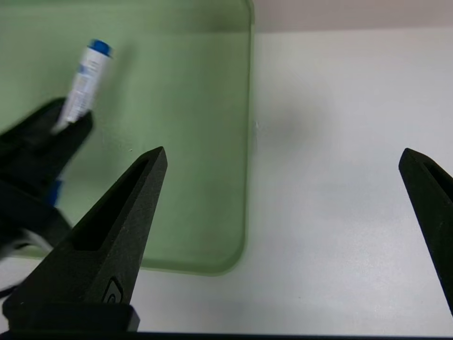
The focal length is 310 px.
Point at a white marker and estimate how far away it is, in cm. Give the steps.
Pixel: (96, 55)
Edge pixels: (70, 123), (103, 42)
Apparent span = sqrt((103 - 70)^2 + (123 - 42)^2) = 87 px
Real span: about 7.0 cm
Distance from the camera = focal length * real span / apparent span = 310 * 7.0 / 87 = 24.9 cm
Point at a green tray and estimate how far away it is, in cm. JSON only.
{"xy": [171, 103], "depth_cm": 29.6}
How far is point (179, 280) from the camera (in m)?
0.297
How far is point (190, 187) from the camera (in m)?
0.294
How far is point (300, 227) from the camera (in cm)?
28.0
